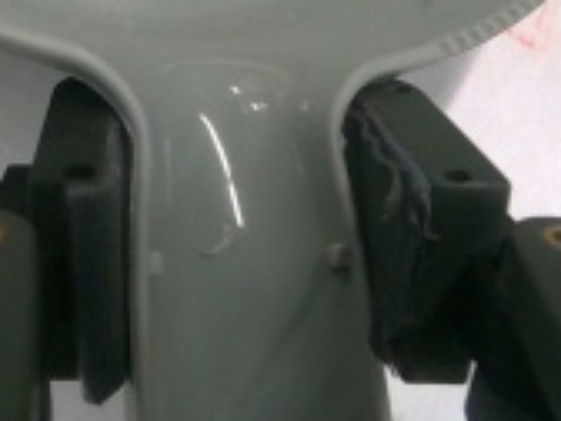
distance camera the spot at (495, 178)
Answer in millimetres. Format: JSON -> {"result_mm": 81}
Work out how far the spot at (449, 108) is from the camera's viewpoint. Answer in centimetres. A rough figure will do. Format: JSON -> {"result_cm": 16}
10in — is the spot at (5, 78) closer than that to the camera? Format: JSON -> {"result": true}
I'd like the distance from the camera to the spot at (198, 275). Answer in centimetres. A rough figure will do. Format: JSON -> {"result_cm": 9}
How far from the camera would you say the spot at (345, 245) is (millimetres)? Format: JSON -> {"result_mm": 93}
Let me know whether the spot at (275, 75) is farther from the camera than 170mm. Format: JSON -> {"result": false}
